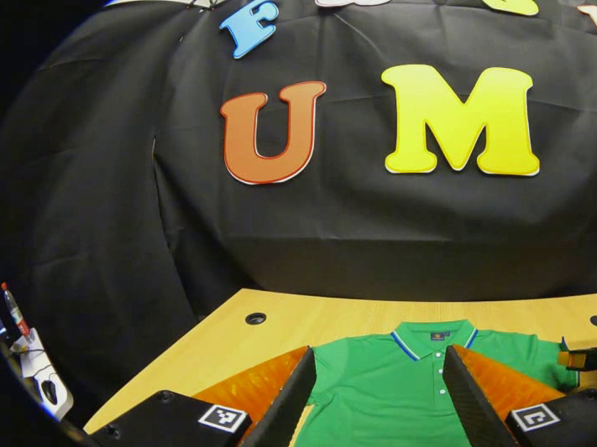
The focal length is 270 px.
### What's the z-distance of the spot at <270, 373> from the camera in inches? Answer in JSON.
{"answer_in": 4.5}

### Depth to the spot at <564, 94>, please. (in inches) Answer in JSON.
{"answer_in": 12.4}

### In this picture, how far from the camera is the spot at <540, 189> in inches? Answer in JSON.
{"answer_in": 15.5}

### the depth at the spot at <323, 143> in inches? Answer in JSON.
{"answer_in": 24.1}

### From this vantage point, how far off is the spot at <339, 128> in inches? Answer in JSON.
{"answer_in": 23.2}

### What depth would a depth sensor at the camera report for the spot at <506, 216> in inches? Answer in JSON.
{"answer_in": 17.2}

